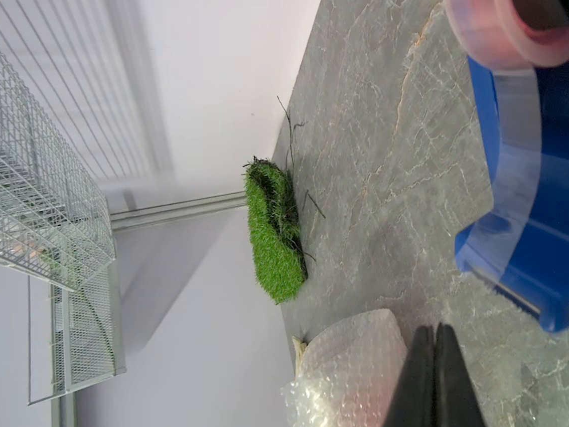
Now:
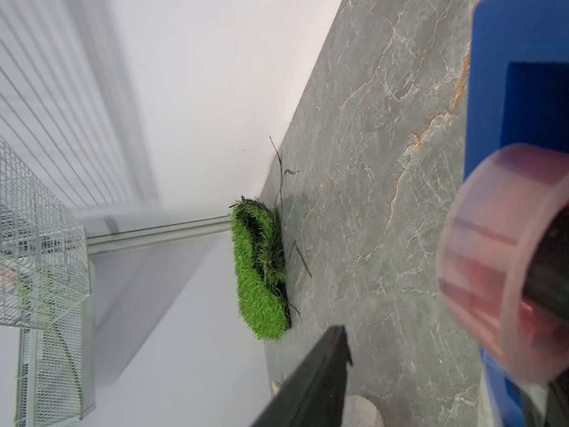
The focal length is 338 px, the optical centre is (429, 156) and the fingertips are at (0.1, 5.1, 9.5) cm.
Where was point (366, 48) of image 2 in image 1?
out of view
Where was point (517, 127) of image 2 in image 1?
out of view
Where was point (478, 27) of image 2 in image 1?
out of view
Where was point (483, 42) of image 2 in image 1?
out of view
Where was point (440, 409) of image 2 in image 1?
[451, 279]
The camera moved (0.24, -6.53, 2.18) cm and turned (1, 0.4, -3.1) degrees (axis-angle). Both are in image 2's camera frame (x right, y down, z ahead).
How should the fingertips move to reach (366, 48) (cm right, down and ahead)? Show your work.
Match in image 1: out of view, so can't triangulate
Depth by eye ≈ 26.5 cm
Right of the camera ≈ -5.0 cm
Down from the camera ≈ -7.9 cm
Offset = (right, down, depth) − fingertips = (-5.0, -7.9, 26.5) − (0.1, 5.1, 9.5) = (-5.1, -13.0, 17.0) cm
Between the fingers? no
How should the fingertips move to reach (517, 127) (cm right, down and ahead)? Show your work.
Match in image 1: out of view, so can't triangulate
Depth by eye ≈ 7.5 cm
Right of the camera = (x − centre x) × depth ÷ focal length = (517 − 429) × 7.5 ÷ 338 = 2.0 cm
Down from the camera = (y − centre y) × depth ÷ focal length = (127 − 156) × 7.5 ÷ 338 = -0.6 cm
Offset = (right, down, depth) − fingertips = (2.0, -0.6, 7.5) − (0.1, 5.1, 9.5) = (1.9, -5.7, -2.0) cm
Between the fingers? no
